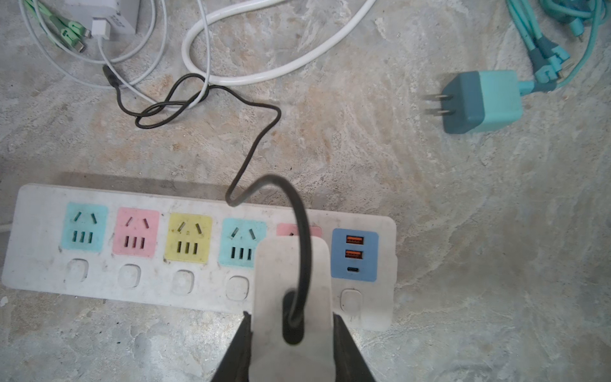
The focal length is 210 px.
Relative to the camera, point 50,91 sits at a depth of 8.4 inches.
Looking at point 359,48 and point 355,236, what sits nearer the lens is point 355,236.
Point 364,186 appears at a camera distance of 7.6 inches.
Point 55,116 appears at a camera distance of 8.3 inches.
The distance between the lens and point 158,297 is 6.3 inches.
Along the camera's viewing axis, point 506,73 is 6.7 inches out.
